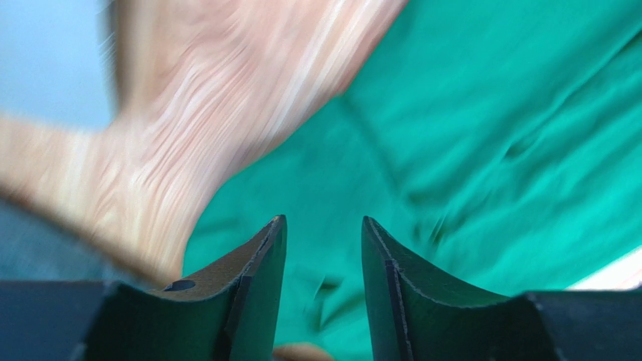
### how far to the green cloth at x=473, y=146 from the fingertips
In mm, please. No need to be exact. Tell me briefly.
110mm away.

